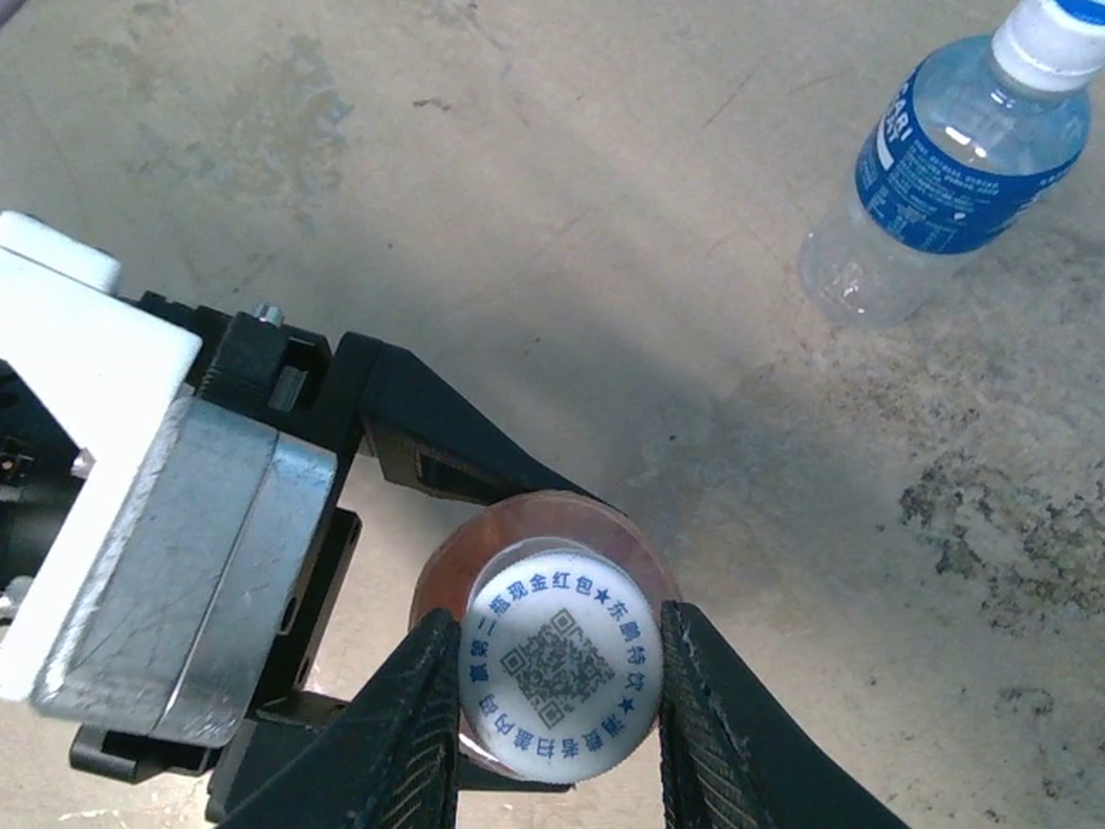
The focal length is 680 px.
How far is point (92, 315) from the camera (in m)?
0.09
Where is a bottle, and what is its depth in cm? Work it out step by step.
Location: (985, 128)
Endpoints: (899, 88), (1018, 216)
Size in the image = sqrt((1018 - 899)^2 + (216 - 88)^2) = 175 px
True size ≈ 6.2 cm
Distance = focal length * true size / size in the image = 680 * 6.2 / 175 = 24.1 cm
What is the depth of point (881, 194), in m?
0.26
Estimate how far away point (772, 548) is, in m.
0.30
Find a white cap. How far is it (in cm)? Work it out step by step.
Location: (561, 651)
Endpoints: (561, 550), (561, 781)
Size in the image = 781 - 550 = 231 px
True size ≈ 3.0 cm
Distance = focal length * true size / size in the image = 680 * 3.0 / 231 = 8.8 cm
